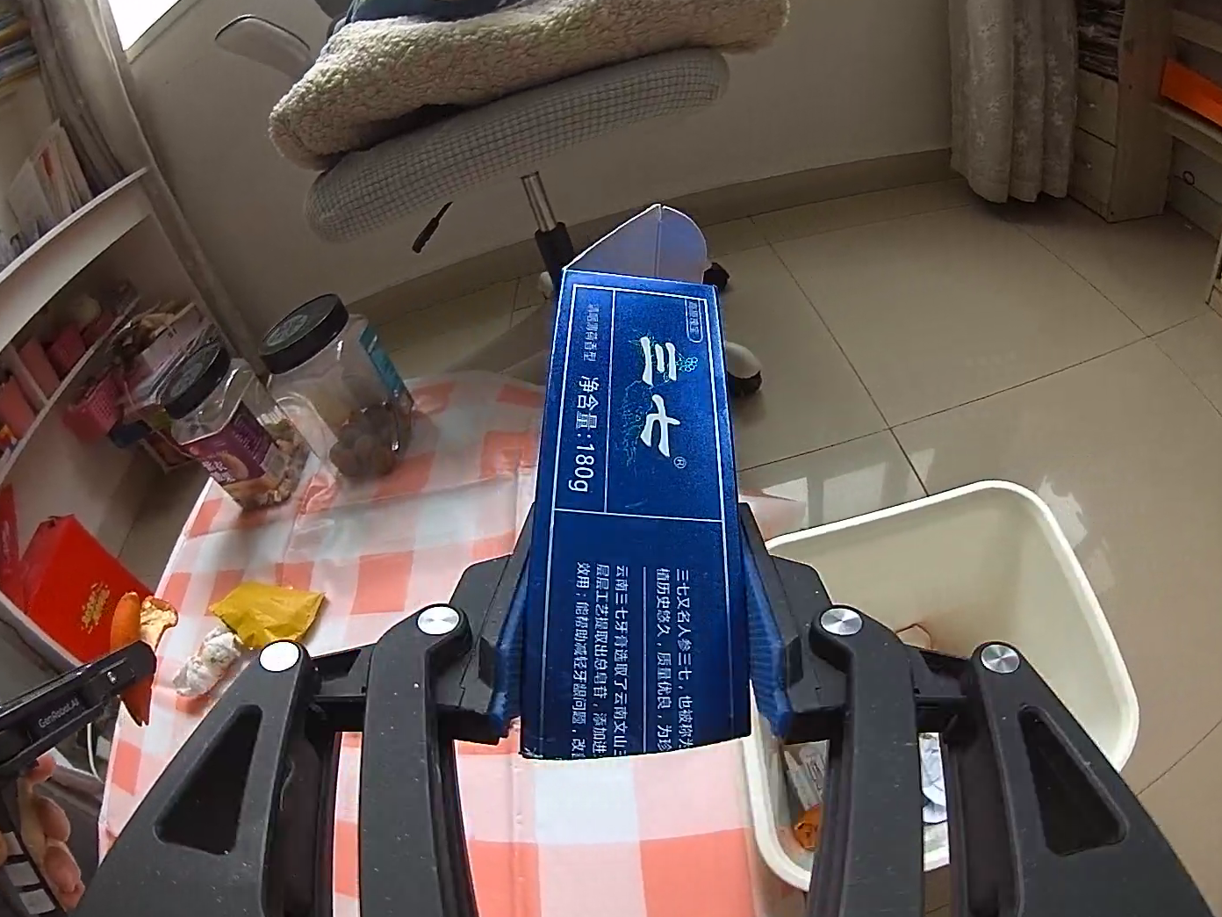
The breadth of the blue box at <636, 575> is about 0.039 metres.
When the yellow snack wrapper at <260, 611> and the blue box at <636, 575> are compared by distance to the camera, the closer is the blue box.
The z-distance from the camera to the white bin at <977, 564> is 0.335 metres.
